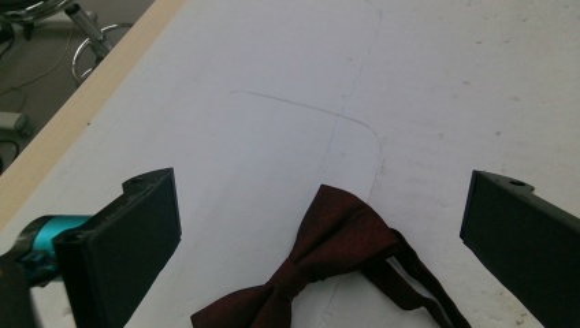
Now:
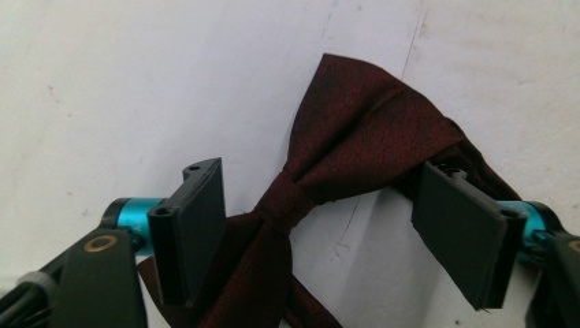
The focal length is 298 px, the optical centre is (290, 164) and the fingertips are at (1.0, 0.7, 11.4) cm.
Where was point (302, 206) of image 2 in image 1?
[299, 280]
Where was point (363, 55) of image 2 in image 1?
[344, 184]
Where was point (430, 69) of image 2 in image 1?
[386, 194]
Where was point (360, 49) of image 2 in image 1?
[342, 180]
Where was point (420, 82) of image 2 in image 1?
[380, 203]
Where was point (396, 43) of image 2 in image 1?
[365, 177]
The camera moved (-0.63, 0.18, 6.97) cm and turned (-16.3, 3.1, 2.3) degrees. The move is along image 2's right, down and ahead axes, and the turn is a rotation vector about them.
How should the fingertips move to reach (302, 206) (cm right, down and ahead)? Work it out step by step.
Same point in image 1: (299, 280)
Lens distortion: small
With the camera's turn undone = (299, 280) rotated by (16.3, -3.1, -2.3) degrees = (285, 190)
Disparity in x = 285 - 302 = -17 px
Pixels from centre = 285 - 290 = -5 px
Depth = (focal length * move right - pixels from centre * move ahead) / disparity = (298 * (-0.63) - (-5) * 6.97) / (-17) = (-187.74 - (-34.85)) / (-17) = -152.89 / (-17) = 9.0 cm
Right of the camera = (x - centre x) * depth / focal length = (302 - 290) * 9.0 / 298 = 0.4 cm
Down from the camera = (y - centre y) * depth / focal length = (206 - 164) * 9.0 / 298 = 1.3 cm
From the fingertips = (right, down, depth) - fingertips = (0.4, 1.3, 9.0) - (1.0, 0.7, 11.4) = (-0.6, 0.6, -2.4) cm
Would closing now pinch that exact spot? yes
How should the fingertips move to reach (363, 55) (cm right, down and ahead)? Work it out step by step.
Same point in image 1: (344, 184)
Lens distortion: small
With the camera's turn undone = (344, 184) rotated by (16.3, -3.1, -2.3) degrees = (327, 96)
Disparity in y = 96 - 55 = 41 px
Pixels from centre = 96 - 164 = -68 px
Depth = (focal length * move down - pixels from centre * move ahead) / disparity = (298 * 0.18 - (-68) * 6.97) / 41 = (53.64 - (-473.96)) / 41 = 527.6 / 41 = 12.9 cm
Right of the camera = (x - centre x) * depth / focal length = (363 - 290) * 12.9 / 298 = 3.2 cm
Down from the camera = (y - centre y) * depth / focal length = (55 - 164) * 12.9 / 298 = -4.7 cm
From the fingertips = (right, down, depth) - fingertips = (3.2, -4.7, 12.9) - (1.0, 0.7, 11.4) = (2.2, -5.4, 1.5) cm
Would closing now pinch that exact spot? no
